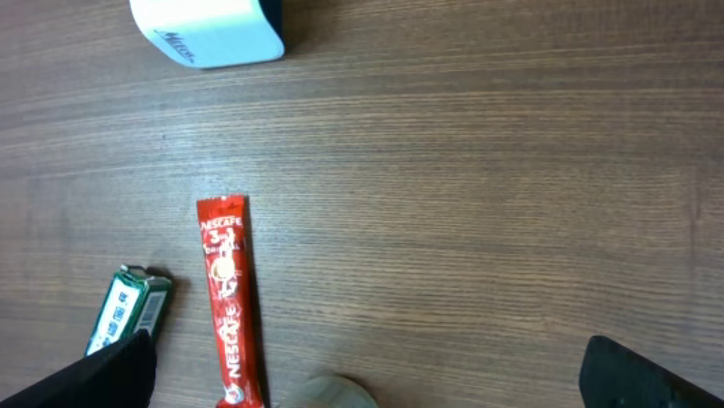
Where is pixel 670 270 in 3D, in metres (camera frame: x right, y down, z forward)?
(0.172, 0.037, 0.243)

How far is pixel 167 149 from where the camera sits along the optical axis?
339mm

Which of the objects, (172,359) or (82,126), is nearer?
(172,359)

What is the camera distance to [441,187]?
0.280m

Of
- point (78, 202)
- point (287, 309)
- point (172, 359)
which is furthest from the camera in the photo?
point (78, 202)

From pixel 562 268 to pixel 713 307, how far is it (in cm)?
7.9

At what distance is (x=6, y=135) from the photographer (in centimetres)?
38.6

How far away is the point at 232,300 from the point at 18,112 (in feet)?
0.880

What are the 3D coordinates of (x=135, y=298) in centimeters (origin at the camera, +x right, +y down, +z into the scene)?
(-15.3, 6.4, 30.2)

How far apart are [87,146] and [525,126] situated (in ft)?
1.104

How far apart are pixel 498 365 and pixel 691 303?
0.364 ft

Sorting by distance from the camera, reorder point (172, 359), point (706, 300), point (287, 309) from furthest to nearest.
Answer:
point (172, 359) > point (287, 309) > point (706, 300)

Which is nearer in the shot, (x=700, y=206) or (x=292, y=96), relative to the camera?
(x=700, y=206)

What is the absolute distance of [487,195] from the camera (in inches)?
10.72

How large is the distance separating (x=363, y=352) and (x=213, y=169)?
16.8 cm

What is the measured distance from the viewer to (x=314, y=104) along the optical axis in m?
0.308

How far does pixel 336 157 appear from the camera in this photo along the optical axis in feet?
0.987

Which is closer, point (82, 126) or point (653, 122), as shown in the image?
point (653, 122)

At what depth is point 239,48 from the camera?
0.985 ft

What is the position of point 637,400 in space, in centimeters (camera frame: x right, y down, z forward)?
(4.8, 3.4, 7.6)

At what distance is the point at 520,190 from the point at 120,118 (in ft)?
1.009

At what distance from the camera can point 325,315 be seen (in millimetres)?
296

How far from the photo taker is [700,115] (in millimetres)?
243
